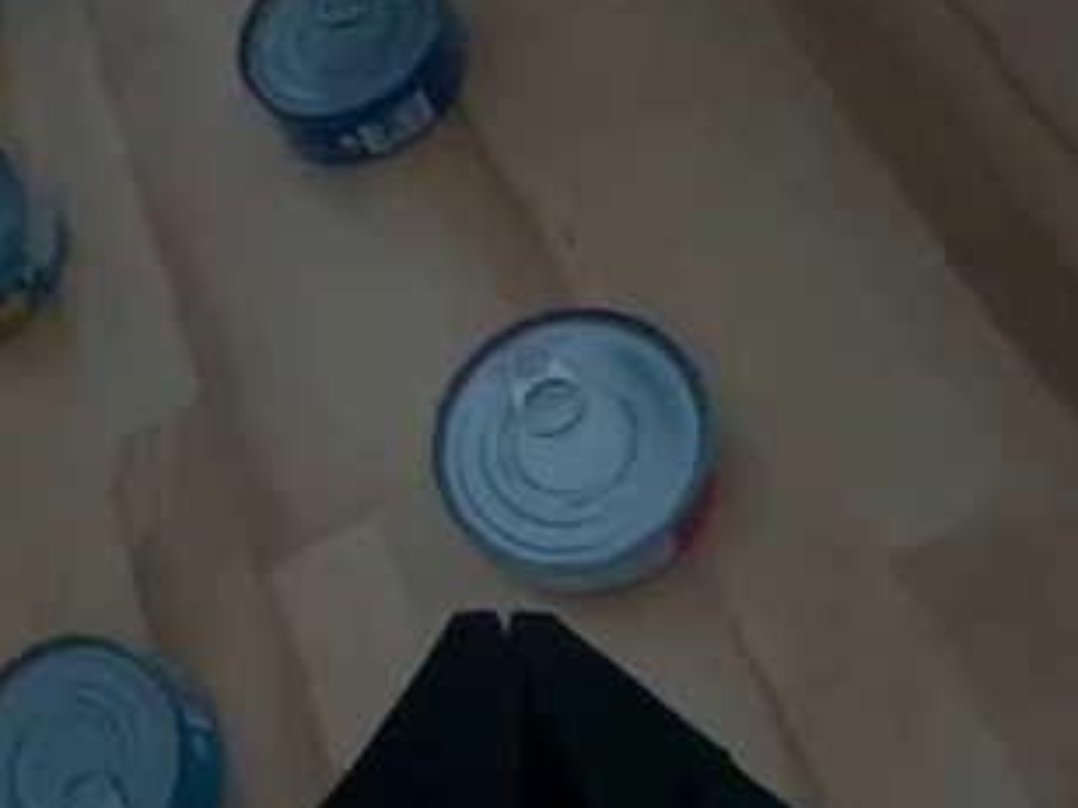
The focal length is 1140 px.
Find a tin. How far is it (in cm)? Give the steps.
Pixel: (575, 410)
Endpoints: (574, 313), (574, 592)
Apparent span = 592 − 313 = 279 px
Actual span ≈ 8.8 cm
Distance = focal length × actual span ÷ apparent span = 1140 × 8.8 ÷ 279 = 36.0 cm
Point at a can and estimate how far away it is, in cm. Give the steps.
Pixel: (351, 43)
Endpoints: (262, 97), (446, 4)
Apparent span = √((446 − 262)² + (97 − 4)²) = 206 px
Actual span ≈ 7.8 cm
Distance = focal length × actual span ÷ apparent span = 1140 × 7.8 ÷ 206 = 43.2 cm
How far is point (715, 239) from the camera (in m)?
0.388
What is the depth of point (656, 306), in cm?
38.7
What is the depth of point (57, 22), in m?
0.546
